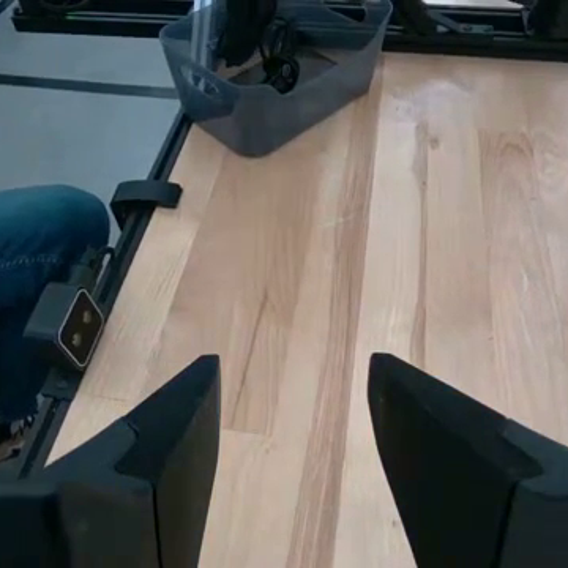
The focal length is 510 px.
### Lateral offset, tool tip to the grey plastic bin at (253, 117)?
0.1 in left

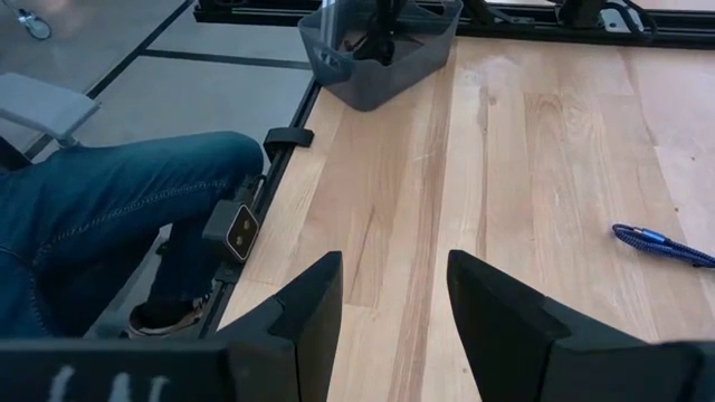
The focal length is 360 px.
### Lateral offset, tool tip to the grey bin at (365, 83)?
0.1 in left

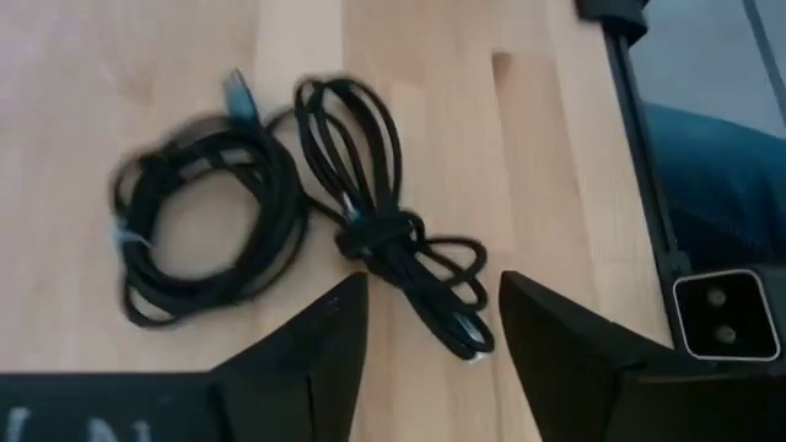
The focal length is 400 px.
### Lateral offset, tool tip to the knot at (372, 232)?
0.8 in left

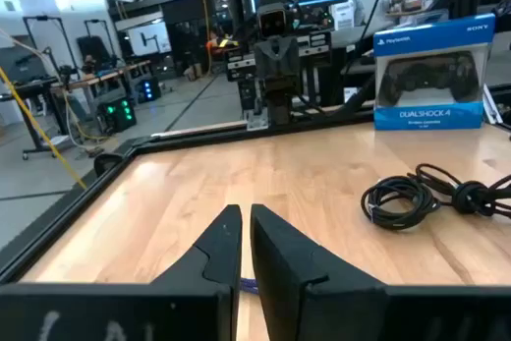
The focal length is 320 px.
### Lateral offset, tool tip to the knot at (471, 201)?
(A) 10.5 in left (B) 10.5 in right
B

